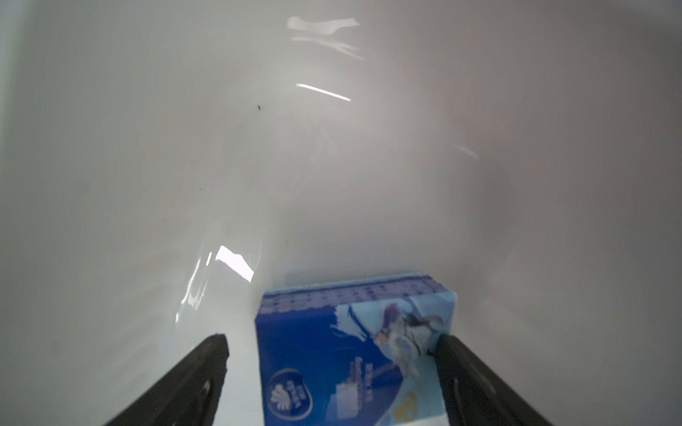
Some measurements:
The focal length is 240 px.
Which way, up or down in its own camera frame, should the end effector shift to point directly at the storage box seen at [332, 147]?
up
How far away along the pointing direction is the storage box seen at [332, 147] from the gripper fingertips, in cm? Number only.
4.1
L/R offset to the storage box seen at [332, 147] from the tips, in cm?
0.1 to the left
